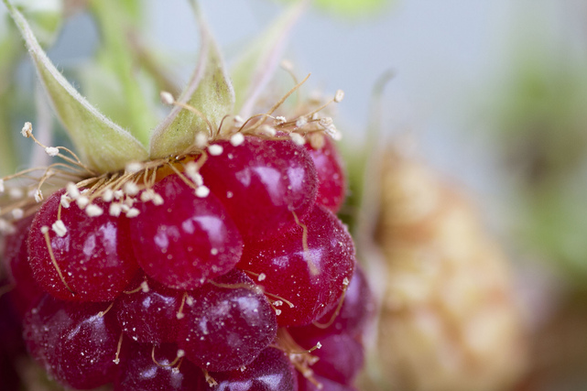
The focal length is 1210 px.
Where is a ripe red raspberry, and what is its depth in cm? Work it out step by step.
Pixel: (194, 289)
Edges: (26, 315), (352, 267)
Apparent size = √((352 − 26)² + (315 − 267)²) = 330 px
Real size ≈ 1.5 cm
Depth = focal length × real size / apparent size = 1210 × 1.5 / 330 = 5.5 cm
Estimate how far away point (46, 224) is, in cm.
5.4
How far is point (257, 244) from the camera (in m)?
0.055
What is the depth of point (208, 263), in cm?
5.2
